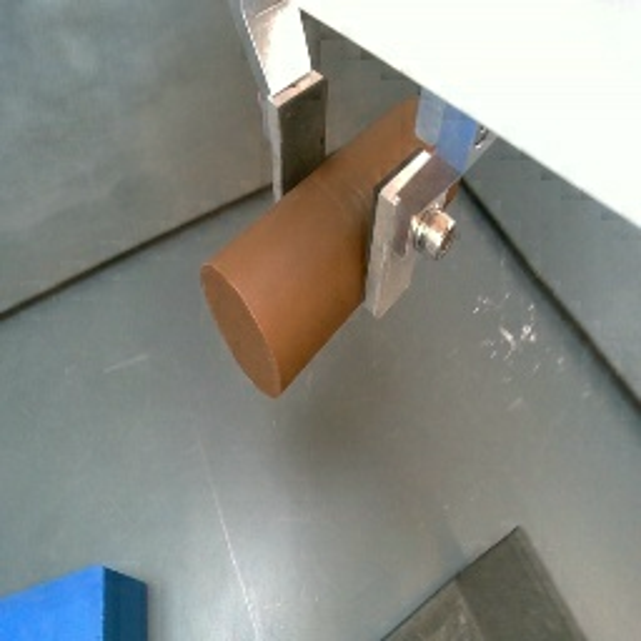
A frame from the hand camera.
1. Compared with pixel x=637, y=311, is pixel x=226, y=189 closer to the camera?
No.
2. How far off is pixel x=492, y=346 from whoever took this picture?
Around 0.267 meters.
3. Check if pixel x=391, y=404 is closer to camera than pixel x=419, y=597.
No.
